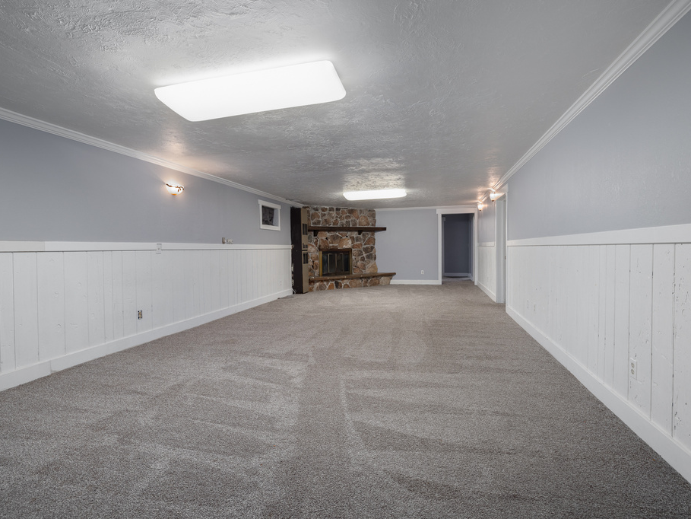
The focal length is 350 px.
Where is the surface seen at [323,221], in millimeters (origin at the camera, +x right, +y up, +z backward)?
(-561, 962, -8961)

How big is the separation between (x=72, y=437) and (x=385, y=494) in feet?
5.73

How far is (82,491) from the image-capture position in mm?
1516

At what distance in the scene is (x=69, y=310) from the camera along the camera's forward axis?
10.4 ft

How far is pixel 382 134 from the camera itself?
129 inches

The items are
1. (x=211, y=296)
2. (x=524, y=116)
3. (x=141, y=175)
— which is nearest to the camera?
(x=524, y=116)

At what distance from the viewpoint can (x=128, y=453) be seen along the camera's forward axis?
178 cm

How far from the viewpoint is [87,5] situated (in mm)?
1541

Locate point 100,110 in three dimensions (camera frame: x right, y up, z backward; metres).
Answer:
(-1.86, 1.13, -2.68)

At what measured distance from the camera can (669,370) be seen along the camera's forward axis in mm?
1628

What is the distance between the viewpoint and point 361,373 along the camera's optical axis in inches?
112

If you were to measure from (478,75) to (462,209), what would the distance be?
7292 millimetres

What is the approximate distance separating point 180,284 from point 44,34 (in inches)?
127

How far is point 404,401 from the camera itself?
91.3 inches

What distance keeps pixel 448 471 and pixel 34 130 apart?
387cm

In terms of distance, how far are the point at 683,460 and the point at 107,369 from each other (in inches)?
153

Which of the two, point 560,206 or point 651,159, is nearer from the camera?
point 651,159

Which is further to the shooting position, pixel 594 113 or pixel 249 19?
pixel 594 113

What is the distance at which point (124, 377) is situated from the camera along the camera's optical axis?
2880 millimetres

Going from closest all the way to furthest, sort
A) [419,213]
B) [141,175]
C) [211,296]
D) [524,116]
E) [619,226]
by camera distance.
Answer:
[619,226]
[524,116]
[141,175]
[211,296]
[419,213]

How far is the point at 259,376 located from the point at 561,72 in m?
2.99

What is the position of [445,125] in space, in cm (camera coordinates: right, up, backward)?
(87, 117, -304)

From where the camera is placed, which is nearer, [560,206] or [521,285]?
[560,206]
